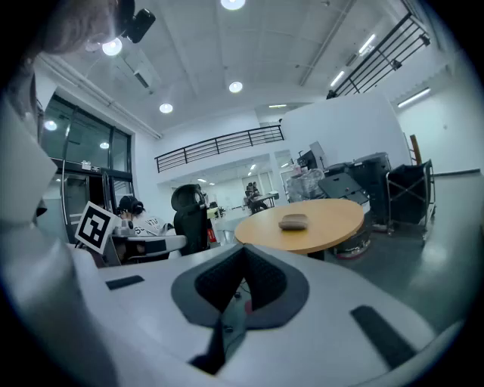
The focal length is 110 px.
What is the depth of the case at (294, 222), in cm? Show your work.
Actual size ≈ 16.3 cm
Edges: (279, 222), (308, 222)
Size in the image = 308 - 279 = 29 px
Depth = focal length · actual size / size in the image = 110 · 16.3 / 29 = 61.8 cm
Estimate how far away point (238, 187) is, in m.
7.39
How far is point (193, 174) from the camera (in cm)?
489.9
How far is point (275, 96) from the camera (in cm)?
461.1
